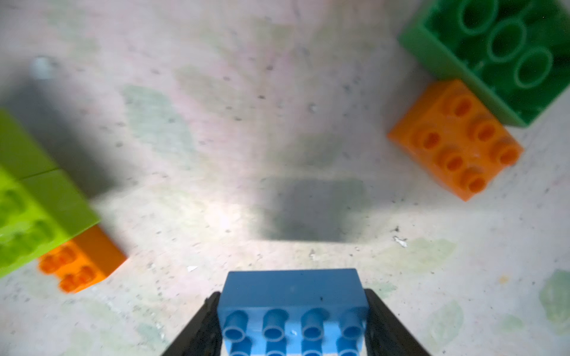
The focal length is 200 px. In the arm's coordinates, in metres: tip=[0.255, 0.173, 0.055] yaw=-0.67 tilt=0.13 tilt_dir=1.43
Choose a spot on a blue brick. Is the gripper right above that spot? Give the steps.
Blue brick: pixel (293, 289)
Going straight down, the gripper lands at: (288, 297)
Gap right in the image: about 0.003 m
Gap up in the image: about 0.012 m
Image right, in the arm's axes = (cos(yaw), sin(yaw)) = (cos(-0.67), sin(-0.67)) = (0.784, -0.621)
Image up, in the arm's axes = (-sin(yaw), cos(yaw)) = (0.621, 0.784)
Move = gap right * image right + gap up * image up = 0.003 * (0.784, -0.621) + 0.012 * (0.621, 0.784) = (0.010, 0.008) m
Target = tip + move = (0.255, 0.173) + (0.010, 0.008) = (0.265, 0.181) m
Distance to move = sqrt(0.010^2 + 0.008^2) = 0.013 m
Lined up (within 0.02 m)? 0.013 < 0.02, so yes
